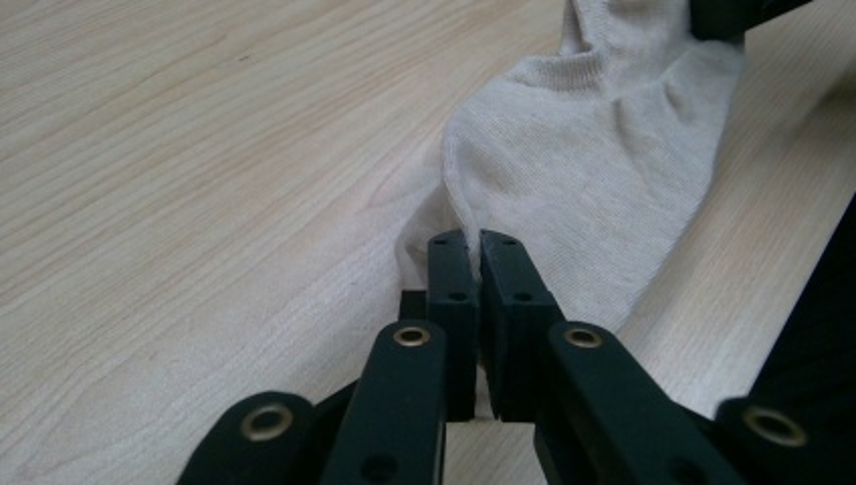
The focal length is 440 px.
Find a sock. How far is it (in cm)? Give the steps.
Position in the image: (580, 140)
Endpoints: (458, 107), (699, 206)
Span in pixels = sqrt((699 - 458)^2 + (206 - 107)^2) = 261 px
Real span: about 9.2 cm
Depth = focal length * real span / span in pixels = 440 * 9.2 / 261 = 15.5 cm
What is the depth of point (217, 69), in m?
0.208
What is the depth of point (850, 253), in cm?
17.5
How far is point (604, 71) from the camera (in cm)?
16.9
